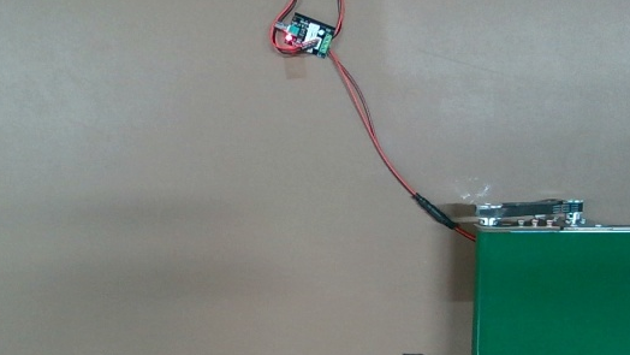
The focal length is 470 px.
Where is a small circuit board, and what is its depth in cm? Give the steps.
Position in the image: (309, 31)
Edge pixels: (287, 26), (330, 43)
Span in pixels = sqrt((330 - 287)^2 + (43 - 26)^2) = 46 px
True span: about 5.1 cm
Depth = focal length * true span / span in pixels = 470 * 5.1 / 46 = 52.1 cm
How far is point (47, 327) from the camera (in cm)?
58.2
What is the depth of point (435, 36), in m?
0.52
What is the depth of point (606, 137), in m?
0.52
